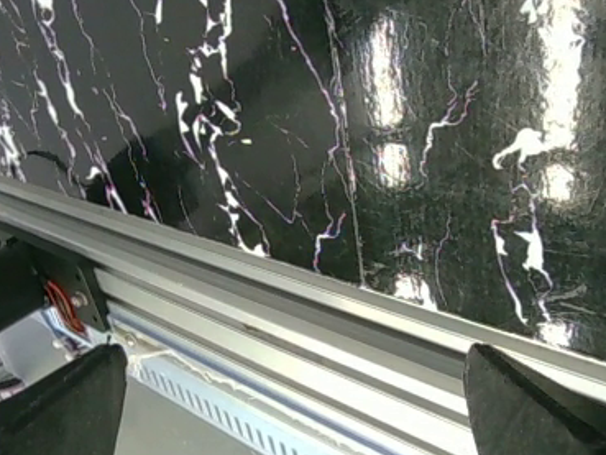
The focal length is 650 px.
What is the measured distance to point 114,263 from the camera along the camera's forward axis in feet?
1.509

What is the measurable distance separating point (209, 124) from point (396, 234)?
110mm

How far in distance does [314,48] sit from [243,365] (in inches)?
8.82

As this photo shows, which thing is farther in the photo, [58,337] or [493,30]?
[58,337]

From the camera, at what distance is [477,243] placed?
0.779 feet

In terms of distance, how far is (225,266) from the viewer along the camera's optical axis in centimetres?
36.5

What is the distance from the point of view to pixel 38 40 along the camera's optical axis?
1.261ft

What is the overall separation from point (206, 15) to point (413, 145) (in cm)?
10.9

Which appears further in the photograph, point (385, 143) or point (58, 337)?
point (58, 337)

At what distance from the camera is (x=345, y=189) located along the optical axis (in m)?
0.270

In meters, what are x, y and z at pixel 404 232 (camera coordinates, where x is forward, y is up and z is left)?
(0.259, -0.002, -0.041)

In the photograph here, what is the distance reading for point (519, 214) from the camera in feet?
0.721

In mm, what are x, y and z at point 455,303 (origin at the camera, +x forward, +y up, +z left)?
(258, -31, -62)

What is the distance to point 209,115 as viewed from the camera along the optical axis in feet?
1.015

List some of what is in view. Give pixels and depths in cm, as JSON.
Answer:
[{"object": "rail", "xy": [426, 349], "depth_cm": 28.3}]

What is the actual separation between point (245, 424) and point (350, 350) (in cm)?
15.0

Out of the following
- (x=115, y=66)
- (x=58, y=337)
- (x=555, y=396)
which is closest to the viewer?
(x=555, y=396)

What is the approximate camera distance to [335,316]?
31.9 centimetres
